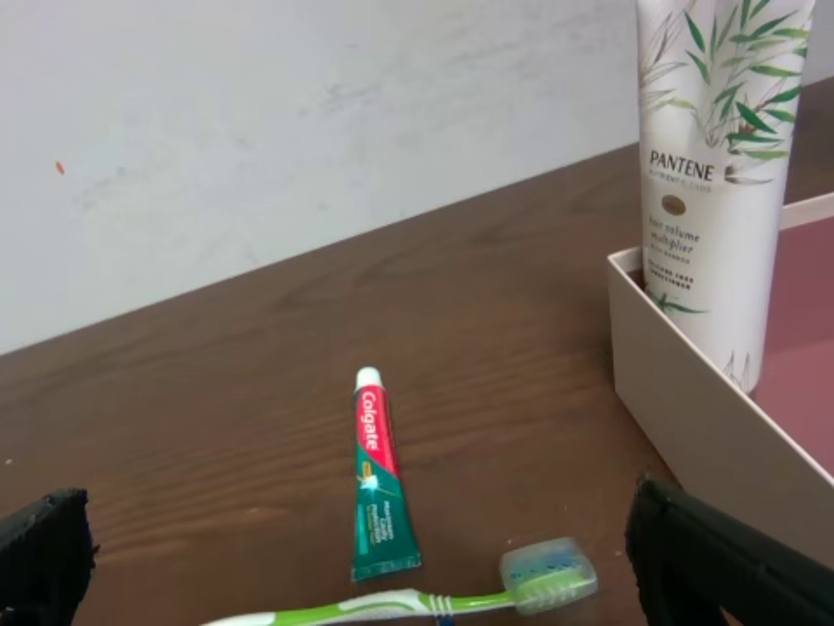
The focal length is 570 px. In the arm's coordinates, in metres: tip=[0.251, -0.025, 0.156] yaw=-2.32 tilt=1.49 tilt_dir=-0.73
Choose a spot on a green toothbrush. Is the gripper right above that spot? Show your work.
Green toothbrush: pixel (549, 579)
Spot straight below the gripper: below the picture
Offset right in the picture ≈ 0.046 m
Offset up in the picture ≈ 0.081 m
Picture right, in the arm's axes = (cos(yaw), sin(yaw)) = (cos(-2.32), sin(-2.32)) = (-0.681, -0.732)
Picture up, in the arm's axes = (-sin(yaw), cos(yaw)) = (0.732, -0.681)
Move = offset right × picture right + offset up × picture up = 0.046 × (-0.681, -0.732) + 0.081 × (0.732, -0.681) = (0.028, -0.089) m
Goal = tip + move = (0.251, -0.025) + (0.028, -0.089) = (0.279, -0.114) m
Length of the move = √(0.028² + (-0.089)²) = 0.093 m
Lined up (within 0.02 m)? 0.093 ≥ 0.02, so no
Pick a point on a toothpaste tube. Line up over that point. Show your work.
Toothpaste tube: pixel (384, 553)
Spot straight below the gripper: below the picture
Offset right in the picture ≈ -0.024 m
Offset up in the picture ≈ 0.111 m
Picture right, in the arm's axes = (cos(yaw), sin(yaw)) = (cos(-2.32), sin(-2.32)) = (-0.681, -0.732)
Picture up, in the arm's axes = (-sin(yaw), cos(yaw)) = (0.732, -0.681)
Move = offset right × picture right + offset up × picture up = -0.024 × (-0.681, -0.732) + 0.111 × (0.732, -0.681) = (0.098, -0.058) m
Goal = tip + move = (0.251, -0.025) + (0.098, -0.058) = (0.349, -0.083) m
Length of the move = √(0.098² + (-0.058)²) = 0.114 m
Lined up to begin with (within 0.02 m)? 0.114 ≥ 0.02, so no
